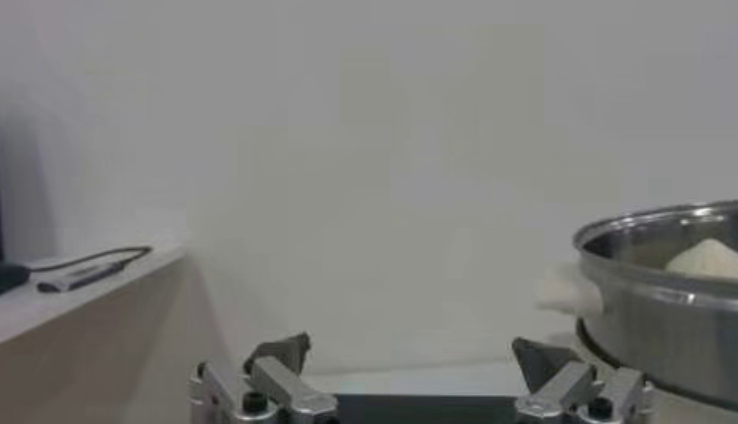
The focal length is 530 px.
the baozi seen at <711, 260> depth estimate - 41.3 cm.
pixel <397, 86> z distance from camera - 68.1 cm.
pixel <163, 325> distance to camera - 76.8 cm.
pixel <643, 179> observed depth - 65.2 cm.
